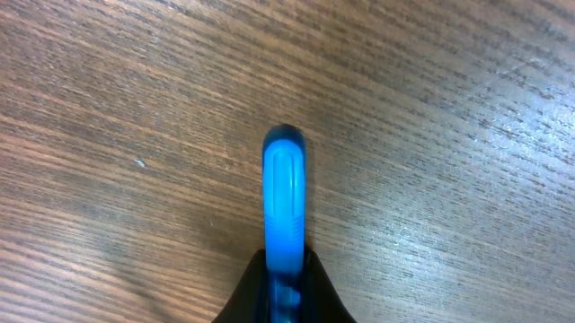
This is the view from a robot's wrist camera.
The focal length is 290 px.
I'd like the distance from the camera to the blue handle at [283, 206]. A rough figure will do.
73 mm
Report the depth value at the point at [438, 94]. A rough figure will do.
68 mm
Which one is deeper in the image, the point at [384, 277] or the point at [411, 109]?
the point at [384, 277]
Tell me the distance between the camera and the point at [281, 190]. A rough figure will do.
71 mm
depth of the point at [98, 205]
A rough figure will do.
85 mm
